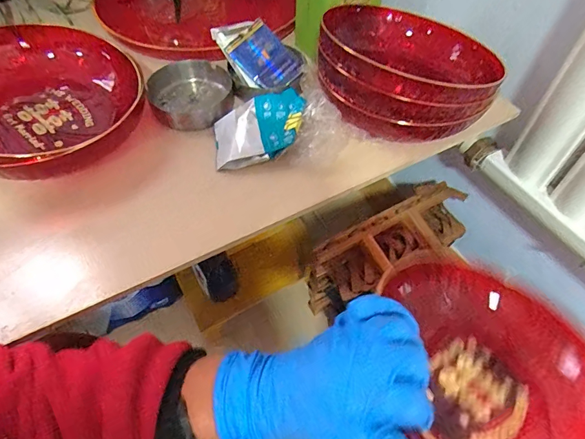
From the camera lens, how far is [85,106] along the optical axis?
1.514ft

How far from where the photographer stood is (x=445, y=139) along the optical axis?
444mm

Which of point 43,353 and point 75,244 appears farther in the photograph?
point 75,244

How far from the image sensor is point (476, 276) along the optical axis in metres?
0.386

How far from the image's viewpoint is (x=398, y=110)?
40.6 centimetres

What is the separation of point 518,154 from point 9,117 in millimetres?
650

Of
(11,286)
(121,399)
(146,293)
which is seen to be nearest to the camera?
(121,399)

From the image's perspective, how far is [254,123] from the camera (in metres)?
0.424

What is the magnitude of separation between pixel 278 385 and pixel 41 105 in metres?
0.409

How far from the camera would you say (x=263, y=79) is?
48.5 centimetres

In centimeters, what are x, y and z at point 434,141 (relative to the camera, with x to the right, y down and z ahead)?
(15.7, -8.6, 44.1)

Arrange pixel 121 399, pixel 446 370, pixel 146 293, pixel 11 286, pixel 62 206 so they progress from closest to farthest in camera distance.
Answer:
pixel 121 399, pixel 446 370, pixel 62 206, pixel 11 286, pixel 146 293

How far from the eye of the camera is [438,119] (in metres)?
0.401

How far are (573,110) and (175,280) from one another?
70.1 cm

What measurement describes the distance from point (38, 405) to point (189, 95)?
0.370 m

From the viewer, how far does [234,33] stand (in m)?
0.500

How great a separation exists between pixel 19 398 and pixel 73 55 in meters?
0.380

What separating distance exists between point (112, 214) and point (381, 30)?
0.390m

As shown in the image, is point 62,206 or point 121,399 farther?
point 62,206

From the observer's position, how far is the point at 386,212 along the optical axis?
72.5cm

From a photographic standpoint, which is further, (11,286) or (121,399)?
(11,286)

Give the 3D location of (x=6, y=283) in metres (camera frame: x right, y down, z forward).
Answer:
(-0.339, 0.076, 0.476)

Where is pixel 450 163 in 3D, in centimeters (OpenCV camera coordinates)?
(31.8, -11.3, 80.6)
